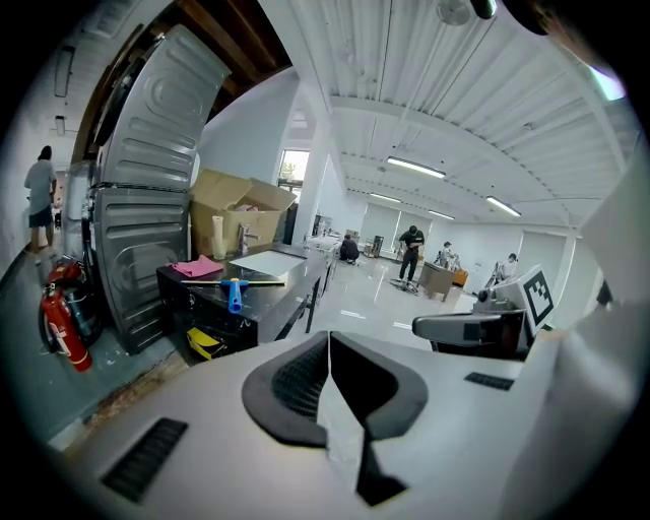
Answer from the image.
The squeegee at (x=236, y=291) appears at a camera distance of 37.4 centimeters.
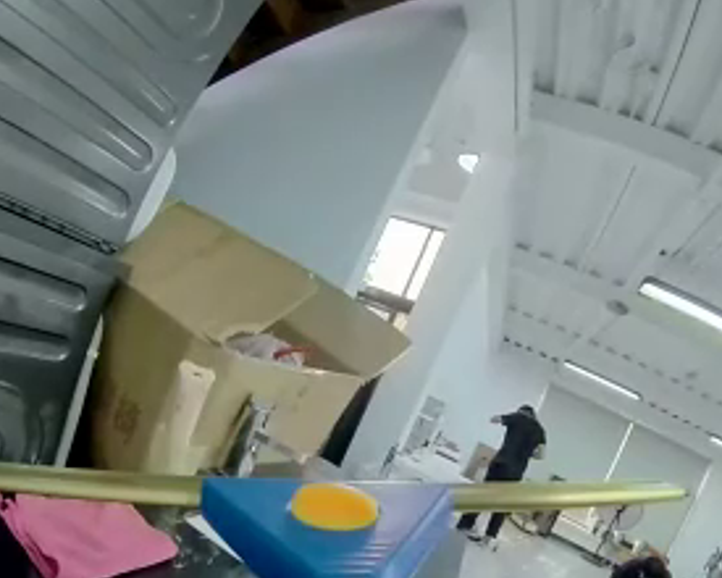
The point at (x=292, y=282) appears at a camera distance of 75.8 centimeters.
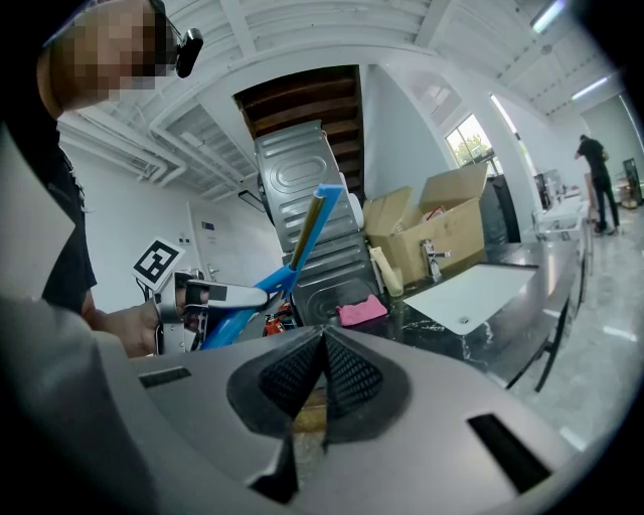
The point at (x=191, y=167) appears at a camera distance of 138.3 centimeters.
